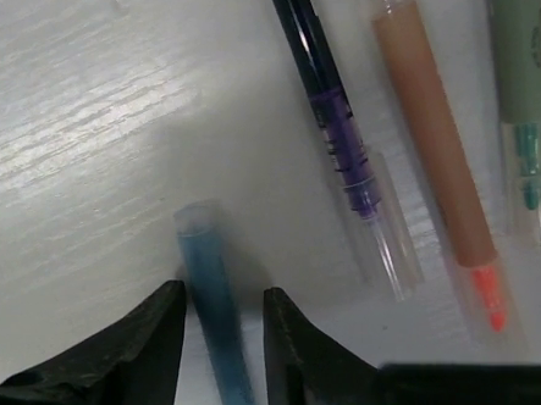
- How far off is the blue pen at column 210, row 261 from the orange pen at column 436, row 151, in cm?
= 7.1
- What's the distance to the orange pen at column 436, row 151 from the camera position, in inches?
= 5.4
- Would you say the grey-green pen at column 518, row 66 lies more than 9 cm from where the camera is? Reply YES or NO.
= YES
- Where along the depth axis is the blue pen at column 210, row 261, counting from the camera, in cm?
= 14.3
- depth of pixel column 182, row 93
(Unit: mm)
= 132
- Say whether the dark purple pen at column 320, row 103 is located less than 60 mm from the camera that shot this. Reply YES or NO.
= NO
